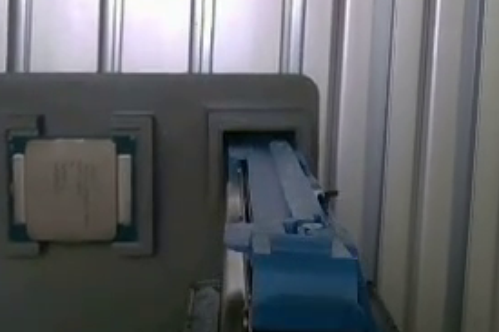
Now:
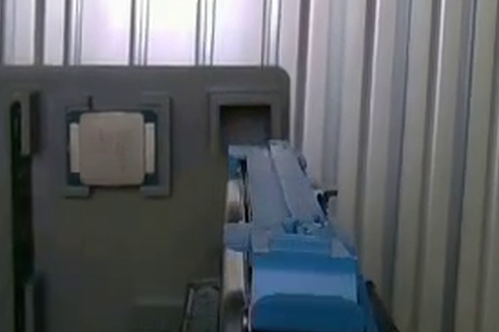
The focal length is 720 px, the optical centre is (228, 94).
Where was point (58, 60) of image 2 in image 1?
[1, 66]
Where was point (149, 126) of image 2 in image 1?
[124, 158]
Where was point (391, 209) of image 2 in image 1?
[454, 269]
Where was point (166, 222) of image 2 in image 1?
[147, 290]
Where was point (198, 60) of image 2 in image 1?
[193, 67]
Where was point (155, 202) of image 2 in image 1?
[132, 263]
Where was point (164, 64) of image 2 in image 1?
[145, 71]
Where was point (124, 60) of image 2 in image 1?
[90, 67]
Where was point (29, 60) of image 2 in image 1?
out of view
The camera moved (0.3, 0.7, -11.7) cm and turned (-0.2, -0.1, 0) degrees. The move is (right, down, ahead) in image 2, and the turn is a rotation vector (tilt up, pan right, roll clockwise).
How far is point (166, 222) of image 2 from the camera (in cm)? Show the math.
Same point in image 1: (147, 290)
Lens distortion: small
Without the rotation = (147, 290) rotated by (0.2, 0.1, 0) degrees = (148, 287)
Shift in y = 287 - 222 = 65 px
Pixels from centre = 287 - 94 = 193 px
Depth = (focal length * move down - pixels from centre * move ahead) / shift = (720 * 0.7 - 193 * (-11.7)) / 65 = (504 - (-2258.1)) / 65 = 2762.1 / 65 = 42.5 cm
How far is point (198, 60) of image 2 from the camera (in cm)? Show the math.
Same point in image 1: (193, 67)
Lens distortion: small
Without the rotation = (193, 67) rotated by (0.2, 0.1, 0) degrees = (194, 64)
Shift in x = 194 - 198 = -4 px, too small to triangulate
Depth ~ 42.7 cm
